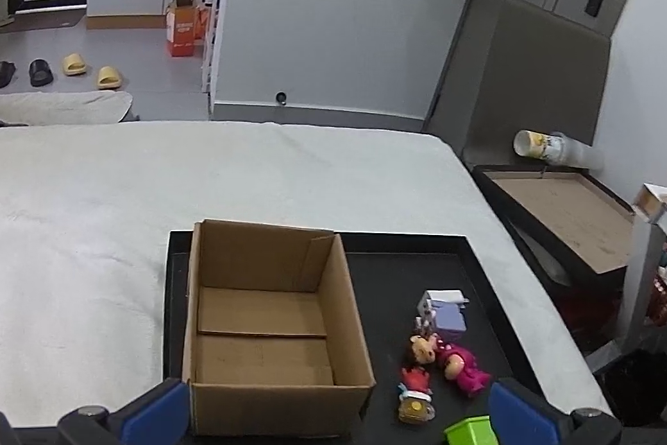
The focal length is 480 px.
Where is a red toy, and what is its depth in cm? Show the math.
Pixel: (458, 363)
Opposite edges: (435, 336), (479, 390)
Size in pixels = √((479 - 435)² + (390 - 336)²) = 70 px
Physical size ≈ 7.7 cm
Distance from the camera = focal length × physical size / size in pixels = 480 × 7.7 / 70 = 52.8 cm
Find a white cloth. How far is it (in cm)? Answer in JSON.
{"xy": [101, 106], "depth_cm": 163.7}
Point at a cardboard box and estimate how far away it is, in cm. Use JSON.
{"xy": [276, 349], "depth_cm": 49.0}
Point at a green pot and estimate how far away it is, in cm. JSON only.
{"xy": [472, 442], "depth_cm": 41.6}
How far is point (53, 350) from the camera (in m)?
0.429
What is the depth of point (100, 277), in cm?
51.5
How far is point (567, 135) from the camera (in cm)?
107.1
